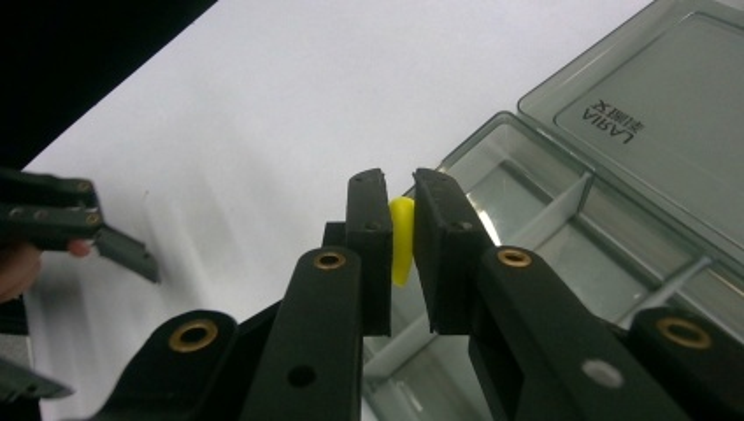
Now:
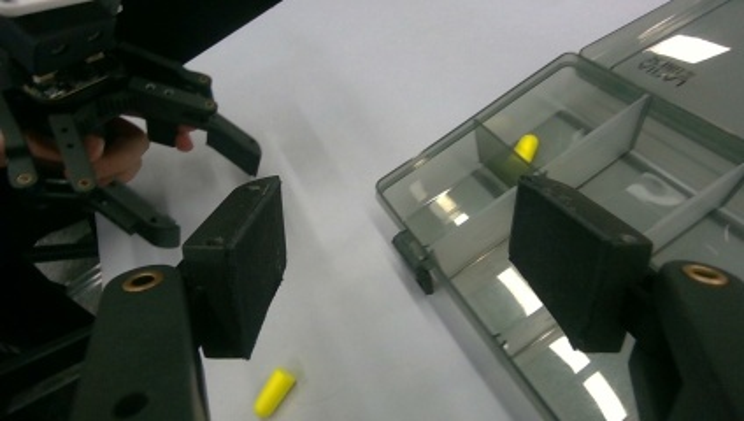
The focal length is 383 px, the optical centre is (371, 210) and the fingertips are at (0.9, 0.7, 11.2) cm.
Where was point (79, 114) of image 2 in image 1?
out of view
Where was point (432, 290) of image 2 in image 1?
[372, 392]
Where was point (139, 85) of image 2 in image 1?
[3, 212]
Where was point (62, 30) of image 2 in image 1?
out of view
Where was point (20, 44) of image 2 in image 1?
out of view
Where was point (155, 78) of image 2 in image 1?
[21, 199]
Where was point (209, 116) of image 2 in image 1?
[96, 231]
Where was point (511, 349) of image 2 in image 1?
out of view
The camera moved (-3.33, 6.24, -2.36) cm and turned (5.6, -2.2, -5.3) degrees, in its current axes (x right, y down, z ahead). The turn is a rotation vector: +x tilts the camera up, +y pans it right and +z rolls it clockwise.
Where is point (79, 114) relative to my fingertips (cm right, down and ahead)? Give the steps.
Match in image 1: out of view, so can't triangulate
Depth by eye: about 20.3 cm
Right of the camera = (x - centre x) * depth / focal length = (79 - 371) * 20.3 / 383 = -15.5 cm
Down from the camera = (y - centre y) * depth / focal length = (114 - 210) * 20.3 / 383 = -5.1 cm
From the fingertips = (right, down, depth) - fingertips = (-15.5, -5.1, 20.3) - (0.9, 0.7, 11.2) = (-16.4, -5.8, 9.1) cm
Between the fingers? no
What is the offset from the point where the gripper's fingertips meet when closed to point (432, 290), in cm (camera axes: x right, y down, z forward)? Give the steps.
Match in image 1: (372, 392)
Lens distortion: small
With the camera's turn undone = (372, 392) rotated by (-5.6, 2.2, 5.3) degrees = (368, 440)
Parallax in y = 440 - 290 = 150 px
Pixels from centre = 440 - 210 = 230 px
Depth = (focal length * move down - pixels from centre * move ahead) / parallax = (383 * 6.24 - 230 * (-2.36)) / 150 = (2389.92 - (-542.8)) / 150 = 2932.72 / 150 = 19.6 cm
Right of the camera = (x - centre x) * depth / focal length = (432 - 371) * 19.6 / 383 = 3.1 cm
Down from the camera = (y - centre y) * depth / focal length = (290 - 210) * 19.6 / 383 = 4.1 cm
From the fingertips = (right, down, depth) - fingertips = (3.1, 4.1, 19.6) - (0.9, 0.7, 11.2) = (2.2, 3.4, 8.4) cm
Between the fingers? no
